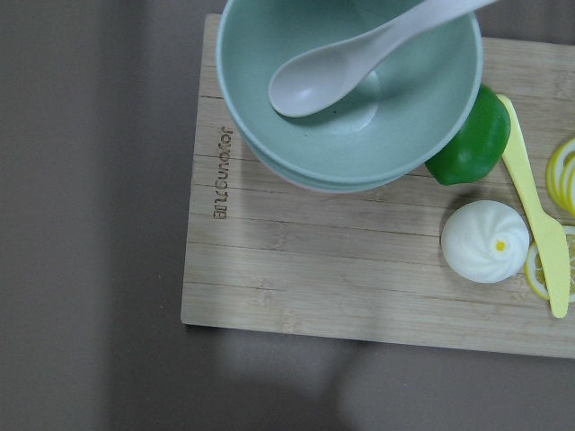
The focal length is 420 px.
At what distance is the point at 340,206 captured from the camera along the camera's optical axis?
0.315 meters

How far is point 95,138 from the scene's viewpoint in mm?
331

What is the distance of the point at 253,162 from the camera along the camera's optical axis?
0.314m

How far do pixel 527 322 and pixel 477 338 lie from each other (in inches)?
1.57

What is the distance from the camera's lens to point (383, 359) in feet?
1.093

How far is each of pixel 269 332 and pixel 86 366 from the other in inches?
5.97

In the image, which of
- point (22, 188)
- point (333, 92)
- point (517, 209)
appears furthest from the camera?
point (22, 188)

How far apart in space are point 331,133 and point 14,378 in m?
0.323

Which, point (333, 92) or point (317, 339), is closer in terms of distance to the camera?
point (333, 92)

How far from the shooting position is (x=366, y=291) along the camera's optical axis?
0.317 m

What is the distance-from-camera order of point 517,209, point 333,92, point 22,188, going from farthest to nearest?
point 22,188, point 517,209, point 333,92

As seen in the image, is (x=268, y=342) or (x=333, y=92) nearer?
(x=333, y=92)

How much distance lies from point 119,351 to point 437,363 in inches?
10.07

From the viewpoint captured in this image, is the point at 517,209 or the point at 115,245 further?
the point at 115,245

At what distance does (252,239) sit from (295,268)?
40 millimetres

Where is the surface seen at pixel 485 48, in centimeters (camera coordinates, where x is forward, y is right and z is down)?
(31.5, 14.9, -12.6)

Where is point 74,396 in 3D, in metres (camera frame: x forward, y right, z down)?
(0.339, -0.175, 0.149)

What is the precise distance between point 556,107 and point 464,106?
0.159 metres

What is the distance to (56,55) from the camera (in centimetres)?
33.0

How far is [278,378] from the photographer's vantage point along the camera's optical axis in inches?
13.19

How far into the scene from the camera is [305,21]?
25.2 centimetres

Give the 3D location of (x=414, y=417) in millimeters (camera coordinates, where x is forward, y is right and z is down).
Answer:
(334, 101, 164)

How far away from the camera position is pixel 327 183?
0.697ft
